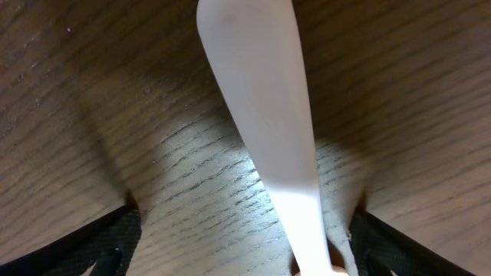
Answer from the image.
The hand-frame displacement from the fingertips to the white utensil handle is 0.1 in right, 2.7 in up and 0.2 in back.
